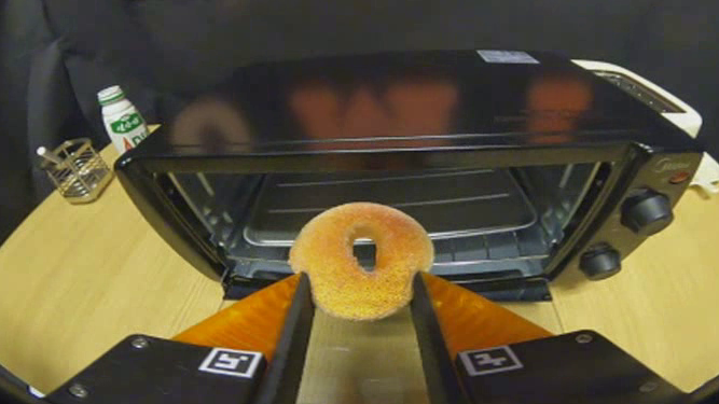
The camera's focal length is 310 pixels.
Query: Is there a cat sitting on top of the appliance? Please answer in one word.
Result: No
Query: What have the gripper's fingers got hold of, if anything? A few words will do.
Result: A ring-shaped bread, like a bagel or doughnut
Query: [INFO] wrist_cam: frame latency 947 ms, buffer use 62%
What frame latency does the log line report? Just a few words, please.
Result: 947 ms
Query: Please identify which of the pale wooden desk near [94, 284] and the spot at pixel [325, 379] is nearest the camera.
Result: spot at pixel [325, 379]
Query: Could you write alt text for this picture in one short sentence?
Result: A robot gripper holds a ring-shaped bread in front of an open black toaster oven on a wooden table.
